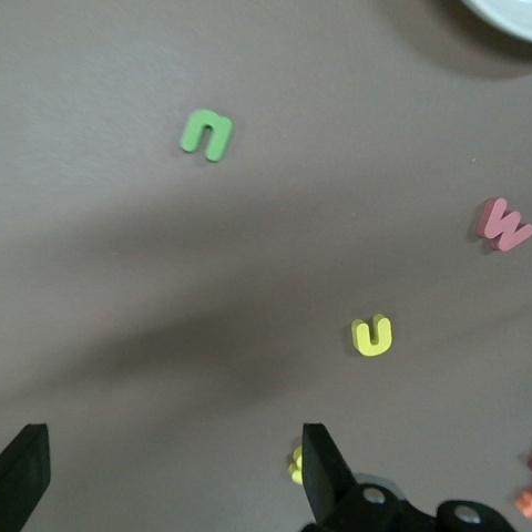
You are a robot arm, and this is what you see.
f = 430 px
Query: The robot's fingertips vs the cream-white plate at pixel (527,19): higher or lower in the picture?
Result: Lower.
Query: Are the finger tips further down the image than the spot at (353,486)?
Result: No.
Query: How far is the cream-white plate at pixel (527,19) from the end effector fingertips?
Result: 27.5 cm.
